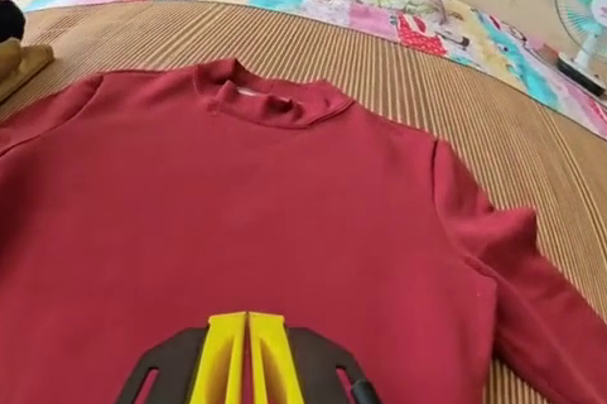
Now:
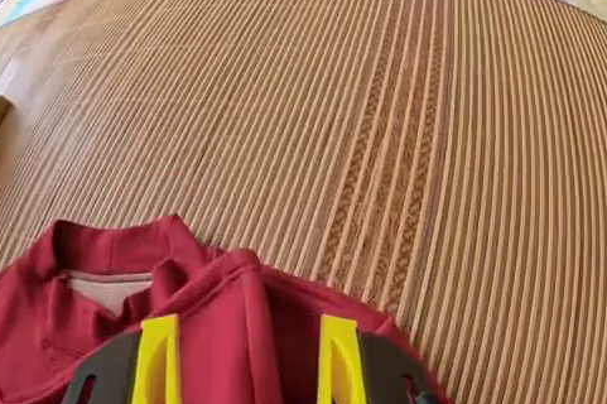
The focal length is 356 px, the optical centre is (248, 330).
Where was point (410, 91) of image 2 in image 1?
[406, 106]
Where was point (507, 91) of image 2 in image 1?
[459, 117]
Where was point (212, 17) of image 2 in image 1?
[256, 41]
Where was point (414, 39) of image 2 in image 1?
[400, 82]
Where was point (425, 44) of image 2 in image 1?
[407, 86]
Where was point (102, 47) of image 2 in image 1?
[156, 39]
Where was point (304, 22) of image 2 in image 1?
[327, 59]
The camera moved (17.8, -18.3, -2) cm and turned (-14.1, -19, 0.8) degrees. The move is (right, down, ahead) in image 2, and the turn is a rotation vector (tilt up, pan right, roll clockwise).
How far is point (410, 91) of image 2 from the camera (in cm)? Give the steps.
Same point in image 1: (406, 106)
Lens distortion: too large to triangulate
Depth ≈ 25.0 cm
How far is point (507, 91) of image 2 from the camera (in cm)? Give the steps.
Same point in image 1: (459, 117)
Lens distortion: too large to triangulate
Depth ≈ 22.9 cm
